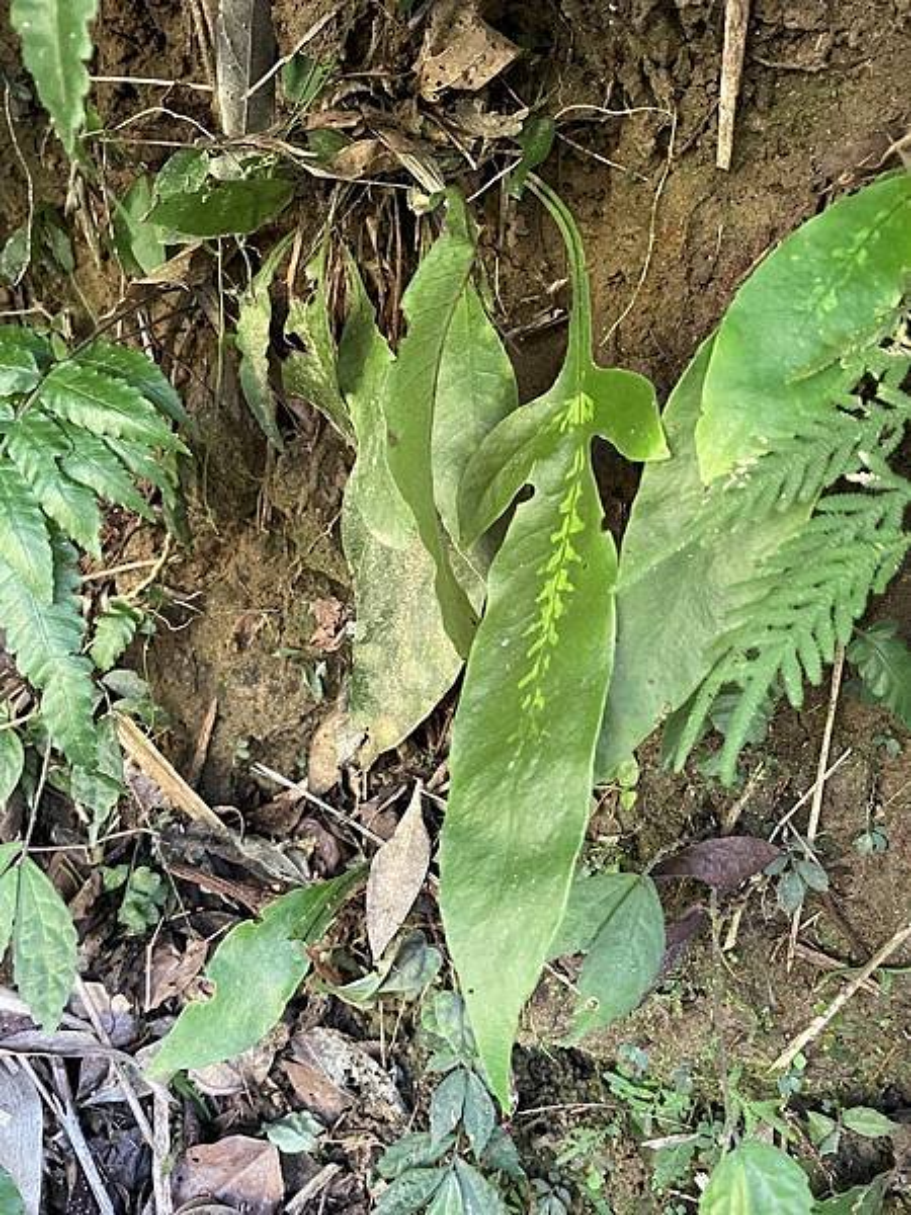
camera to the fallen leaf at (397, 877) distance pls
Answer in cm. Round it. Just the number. 79
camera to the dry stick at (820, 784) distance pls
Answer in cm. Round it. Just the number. 70
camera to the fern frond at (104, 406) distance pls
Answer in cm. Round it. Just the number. 69
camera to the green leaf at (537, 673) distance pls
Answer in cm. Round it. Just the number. 62
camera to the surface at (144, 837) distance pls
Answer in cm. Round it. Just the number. 85
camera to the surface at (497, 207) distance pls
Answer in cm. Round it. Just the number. 71
